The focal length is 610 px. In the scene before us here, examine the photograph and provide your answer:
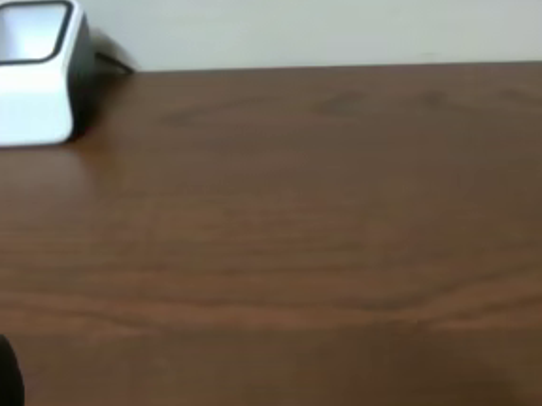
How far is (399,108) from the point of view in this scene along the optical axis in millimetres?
520

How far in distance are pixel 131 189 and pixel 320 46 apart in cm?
25.3

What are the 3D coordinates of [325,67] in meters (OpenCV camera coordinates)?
(0.056, -0.137, 0.605)

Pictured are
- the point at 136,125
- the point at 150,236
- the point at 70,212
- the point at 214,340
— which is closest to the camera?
the point at 214,340

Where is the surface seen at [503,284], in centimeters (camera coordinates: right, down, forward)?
(13.0, 4.5, 33.6)

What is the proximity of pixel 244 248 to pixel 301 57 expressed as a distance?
283 mm

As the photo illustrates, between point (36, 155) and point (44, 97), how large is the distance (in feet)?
0.157

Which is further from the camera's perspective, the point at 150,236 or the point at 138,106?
the point at 138,106

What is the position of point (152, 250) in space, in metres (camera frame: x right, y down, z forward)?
(-0.072, 0.028, 0.388)

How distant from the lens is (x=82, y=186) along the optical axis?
0.456 metres

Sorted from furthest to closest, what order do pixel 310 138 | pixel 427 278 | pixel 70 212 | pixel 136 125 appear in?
pixel 136 125
pixel 310 138
pixel 70 212
pixel 427 278

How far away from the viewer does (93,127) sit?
1.744 ft

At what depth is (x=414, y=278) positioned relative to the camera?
346mm

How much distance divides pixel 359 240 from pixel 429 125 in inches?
6.35

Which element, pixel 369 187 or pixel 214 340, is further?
pixel 369 187

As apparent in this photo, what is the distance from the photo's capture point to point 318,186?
1.412ft

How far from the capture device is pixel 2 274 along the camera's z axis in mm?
383

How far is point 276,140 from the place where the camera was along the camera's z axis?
1.604 feet

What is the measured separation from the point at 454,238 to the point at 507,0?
0.301m

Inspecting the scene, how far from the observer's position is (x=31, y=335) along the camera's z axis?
33.8 cm

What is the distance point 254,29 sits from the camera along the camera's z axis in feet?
1.934

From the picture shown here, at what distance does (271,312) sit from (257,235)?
68 mm

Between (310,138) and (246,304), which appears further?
(310,138)
